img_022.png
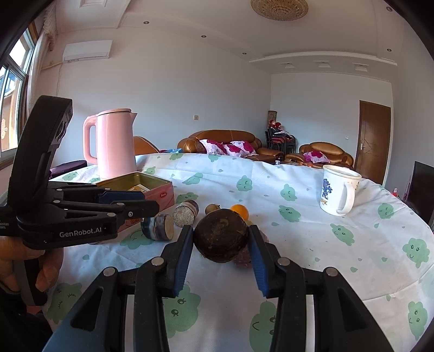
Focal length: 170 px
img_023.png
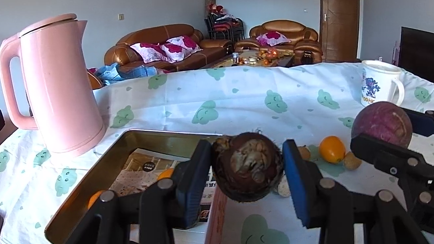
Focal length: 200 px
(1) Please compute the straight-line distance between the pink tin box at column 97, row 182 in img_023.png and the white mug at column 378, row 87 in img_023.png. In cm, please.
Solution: 50.1 cm
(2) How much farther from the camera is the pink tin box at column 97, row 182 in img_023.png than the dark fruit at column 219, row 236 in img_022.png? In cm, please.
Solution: 6.1 cm
